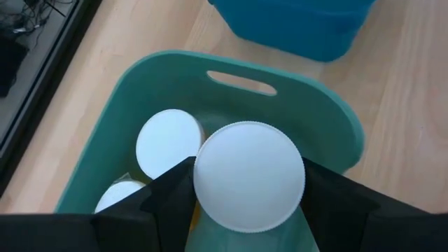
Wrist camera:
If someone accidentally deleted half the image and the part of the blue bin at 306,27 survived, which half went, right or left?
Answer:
left
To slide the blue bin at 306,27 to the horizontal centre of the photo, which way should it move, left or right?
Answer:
left
